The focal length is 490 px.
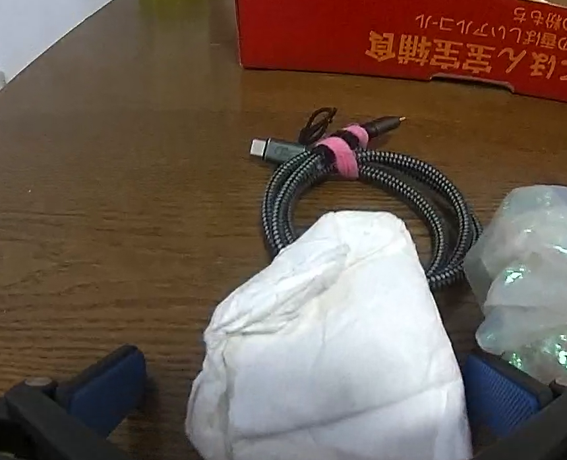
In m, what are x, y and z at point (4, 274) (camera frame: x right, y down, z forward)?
(-0.123, 0.019, 0.193)

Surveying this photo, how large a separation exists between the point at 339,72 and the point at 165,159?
0.465 feet

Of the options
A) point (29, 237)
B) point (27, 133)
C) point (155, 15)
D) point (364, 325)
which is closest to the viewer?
point (364, 325)

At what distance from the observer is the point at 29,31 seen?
0.738 m

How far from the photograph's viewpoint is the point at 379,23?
0.291m

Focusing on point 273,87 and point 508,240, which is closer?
point 508,240

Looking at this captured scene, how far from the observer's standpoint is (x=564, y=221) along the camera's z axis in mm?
129

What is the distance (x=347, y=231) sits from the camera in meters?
0.162

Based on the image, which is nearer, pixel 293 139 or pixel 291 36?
pixel 293 139

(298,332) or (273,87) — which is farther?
(273,87)

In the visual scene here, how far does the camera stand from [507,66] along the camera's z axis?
0.294 m

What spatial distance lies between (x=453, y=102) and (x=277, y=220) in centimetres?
17.1

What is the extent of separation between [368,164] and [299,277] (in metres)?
0.093

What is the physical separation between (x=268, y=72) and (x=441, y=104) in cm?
11.9

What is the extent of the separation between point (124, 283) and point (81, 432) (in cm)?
11.7

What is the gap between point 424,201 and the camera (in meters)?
0.208

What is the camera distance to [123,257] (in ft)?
0.652

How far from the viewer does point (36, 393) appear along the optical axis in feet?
0.286

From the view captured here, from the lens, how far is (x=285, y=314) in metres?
0.145

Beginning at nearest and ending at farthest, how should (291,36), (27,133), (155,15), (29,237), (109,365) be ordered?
(109,365) → (29,237) → (27,133) → (291,36) → (155,15)

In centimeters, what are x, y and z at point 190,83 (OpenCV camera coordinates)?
(-6.3, -9.9, 32.1)

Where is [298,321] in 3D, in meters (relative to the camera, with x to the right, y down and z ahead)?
(0.005, 0.027, 0.145)

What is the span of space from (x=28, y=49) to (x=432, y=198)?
2.700ft
